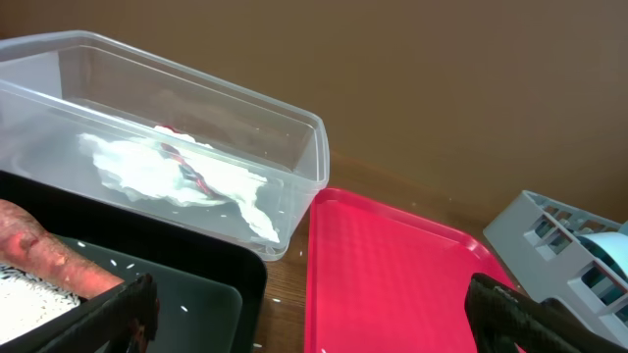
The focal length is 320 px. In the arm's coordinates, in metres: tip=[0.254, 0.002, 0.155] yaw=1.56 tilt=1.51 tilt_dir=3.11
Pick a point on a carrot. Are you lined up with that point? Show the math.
Carrot: at (33, 251)
Where the gripper would land if it went straight down: below the image
Gap right in the image ≈ -0.150 m
Gap up in the image ≈ 0.095 m
Image right, in the arm's axes = (cos(yaw), sin(yaw)) = (cos(1.56), sin(1.56)) = (0.011, 1.000)
Image up, in the arm's axes = (-sin(yaw), cos(yaw)) = (-1.000, 0.011)
Move = gap right * image right + gap up * image up = -0.150 * (0.011, 1.000) + 0.095 * (-1.000, 0.011) = (-0.097, -0.149) m
Goal = tip + move = (0.254, 0.002) + (-0.097, -0.149) = (0.157, -0.147) m
Distance to move = sqrt((-0.097)^2 + (-0.149)^2) = 0.178 m
Lined up (within 0.02 m)? 0.178 >= 0.02, so no
